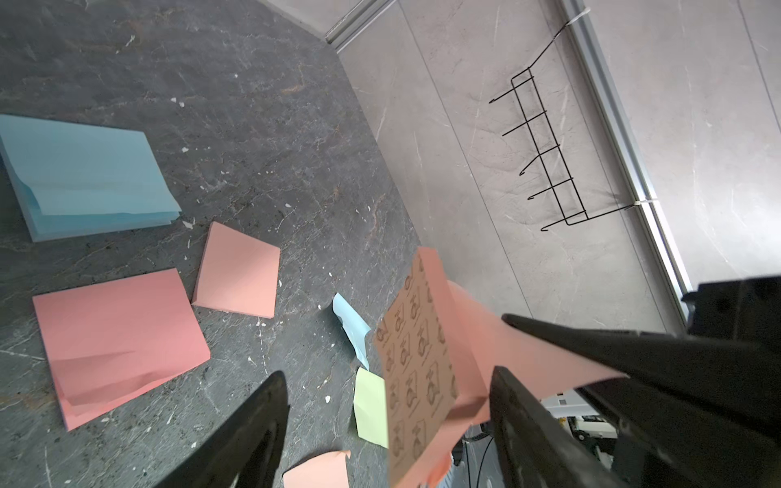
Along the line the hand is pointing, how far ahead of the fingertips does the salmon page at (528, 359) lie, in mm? Along the tool axis, the salmon page at (528, 359) sits beyond the tool tip by 10 millimeters.
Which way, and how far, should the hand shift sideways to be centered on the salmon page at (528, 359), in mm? The arm's lateral step to align the jaws with the salmon page at (528, 359) is 53 millimeters right.
